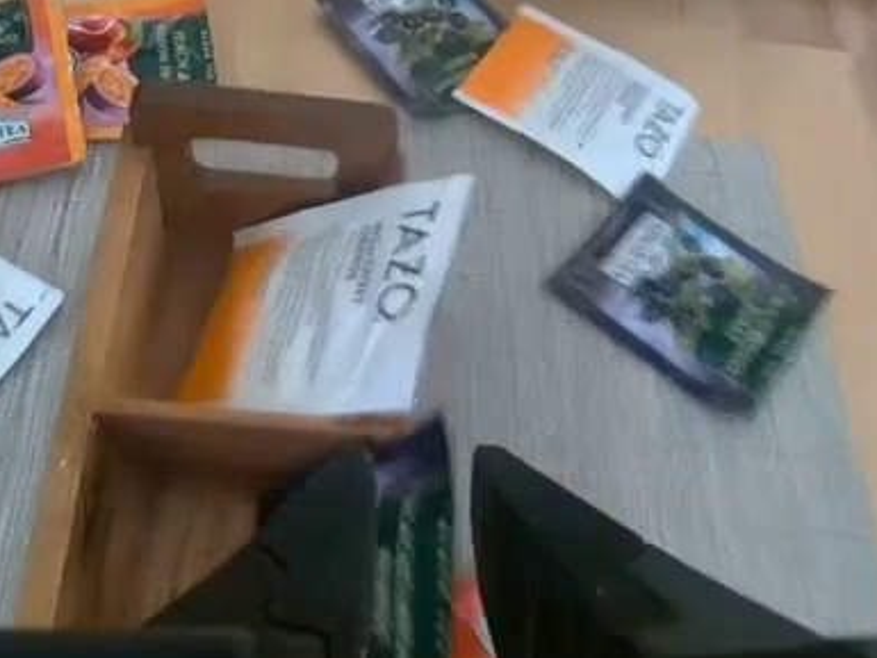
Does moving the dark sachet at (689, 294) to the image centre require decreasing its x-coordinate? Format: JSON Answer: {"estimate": "yes"}
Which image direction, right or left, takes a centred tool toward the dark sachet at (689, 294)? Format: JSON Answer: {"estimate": "right"}
